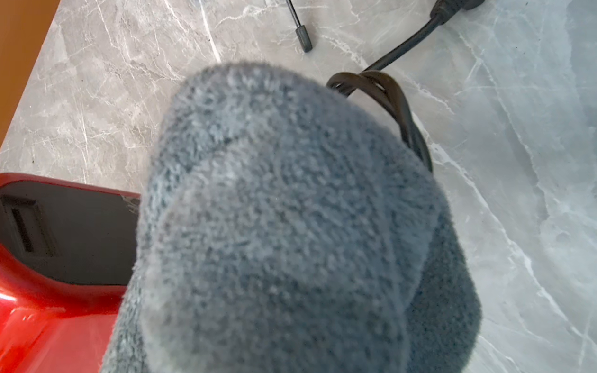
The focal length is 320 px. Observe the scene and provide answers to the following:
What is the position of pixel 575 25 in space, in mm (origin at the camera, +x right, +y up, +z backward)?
(179, 100, -242)

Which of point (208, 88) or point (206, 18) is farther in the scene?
point (206, 18)

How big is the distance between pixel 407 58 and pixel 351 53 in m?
0.044

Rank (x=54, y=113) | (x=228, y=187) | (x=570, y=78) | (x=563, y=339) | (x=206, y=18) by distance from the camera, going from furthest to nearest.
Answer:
1. (x=54, y=113)
2. (x=206, y=18)
3. (x=570, y=78)
4. (x=563, y=339)
5. (x=228, y=187)

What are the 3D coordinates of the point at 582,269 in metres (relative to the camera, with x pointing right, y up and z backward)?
(0.160, -0.044, -0.218)

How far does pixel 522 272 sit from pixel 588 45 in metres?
0.143

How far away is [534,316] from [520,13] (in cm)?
19.0

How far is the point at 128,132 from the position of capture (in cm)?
34.3

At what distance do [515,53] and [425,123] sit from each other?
0.071 meters

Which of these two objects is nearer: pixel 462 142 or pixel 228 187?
pixel 228 187

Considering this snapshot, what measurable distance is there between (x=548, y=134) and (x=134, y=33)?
0.418 metres

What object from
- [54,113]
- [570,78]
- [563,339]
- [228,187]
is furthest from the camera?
[54,113]

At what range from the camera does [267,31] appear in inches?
12.24

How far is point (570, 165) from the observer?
0.228m

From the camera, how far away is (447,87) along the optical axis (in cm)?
25.6

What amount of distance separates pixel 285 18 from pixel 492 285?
0.261 meters

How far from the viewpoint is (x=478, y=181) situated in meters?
0.239

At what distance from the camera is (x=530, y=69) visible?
24.4 cm

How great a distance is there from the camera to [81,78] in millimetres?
386

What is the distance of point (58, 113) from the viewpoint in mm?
387

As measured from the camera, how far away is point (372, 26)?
0.923ft

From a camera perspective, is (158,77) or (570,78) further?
(158,77)

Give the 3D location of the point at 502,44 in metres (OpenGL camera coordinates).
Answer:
(0.141, 0.095, -0.251)
